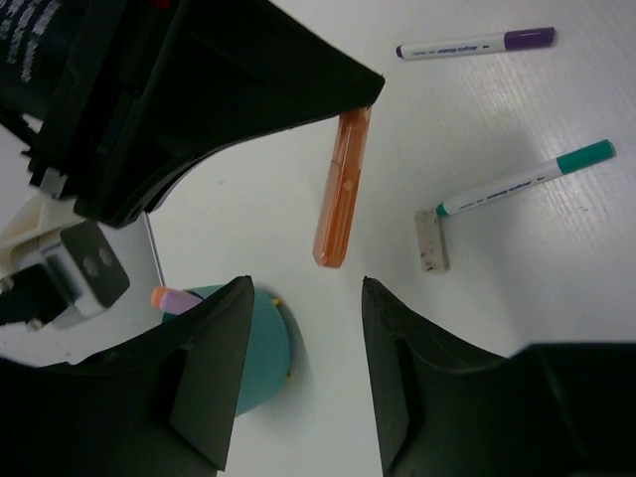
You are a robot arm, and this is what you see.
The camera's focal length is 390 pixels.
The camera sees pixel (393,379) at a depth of 87 mm.
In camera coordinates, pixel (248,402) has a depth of 402 mm.
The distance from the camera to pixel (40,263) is 158 mm.
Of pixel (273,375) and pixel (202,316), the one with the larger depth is pixel (273,375).
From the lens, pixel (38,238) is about 157 mm away.
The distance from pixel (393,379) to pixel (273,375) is 352 mm.
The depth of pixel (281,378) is 430 mm.
